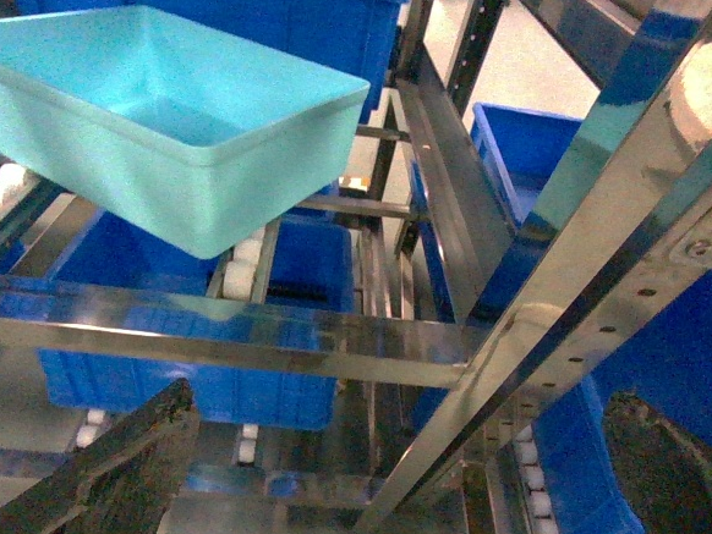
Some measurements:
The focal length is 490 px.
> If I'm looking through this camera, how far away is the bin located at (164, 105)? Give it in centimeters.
64.5 centimeters
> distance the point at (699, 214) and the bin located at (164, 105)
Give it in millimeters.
602 millimeters
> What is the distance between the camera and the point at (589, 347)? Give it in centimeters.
40.6 centimeters
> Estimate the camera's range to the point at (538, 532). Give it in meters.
0.690 meters
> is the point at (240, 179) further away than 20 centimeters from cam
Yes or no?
yes
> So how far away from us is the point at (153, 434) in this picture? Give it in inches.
3.1 inches
